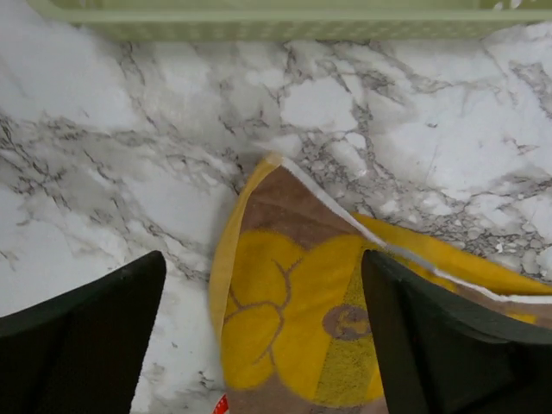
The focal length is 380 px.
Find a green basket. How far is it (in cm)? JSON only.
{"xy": [195, 21], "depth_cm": 17.8}
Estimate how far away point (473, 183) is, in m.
0.308
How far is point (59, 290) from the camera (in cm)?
27.7
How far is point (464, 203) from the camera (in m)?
0.311
